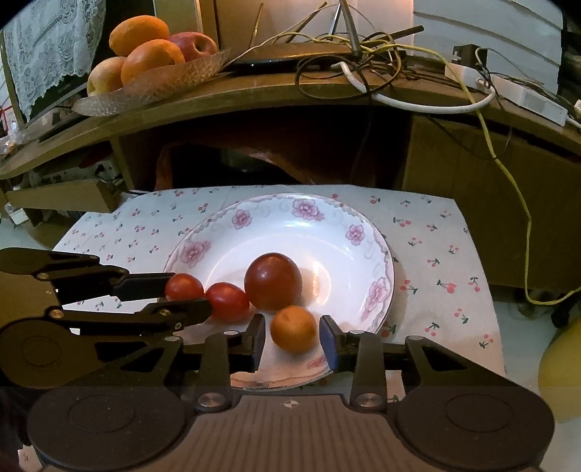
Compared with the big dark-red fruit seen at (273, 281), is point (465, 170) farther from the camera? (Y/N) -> Y
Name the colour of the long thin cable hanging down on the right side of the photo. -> The long thin cable hanging down on the right is yellow.
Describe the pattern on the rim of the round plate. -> The rim of the plate is decorated with pink flowers.
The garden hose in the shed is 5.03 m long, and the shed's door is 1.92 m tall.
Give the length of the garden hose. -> The garden hose is 5.03 m long.
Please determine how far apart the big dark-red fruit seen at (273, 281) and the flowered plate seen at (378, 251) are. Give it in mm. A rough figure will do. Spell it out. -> eighty-three millimetres
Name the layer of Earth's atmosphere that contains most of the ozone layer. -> Most of the ozone layer lies in the stratosphere.
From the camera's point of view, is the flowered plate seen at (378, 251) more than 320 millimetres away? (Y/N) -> N
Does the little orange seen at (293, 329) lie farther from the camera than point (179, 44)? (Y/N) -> N
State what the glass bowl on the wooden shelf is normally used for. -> A bowl like that is normally used for holding and displaying food such as fruit.
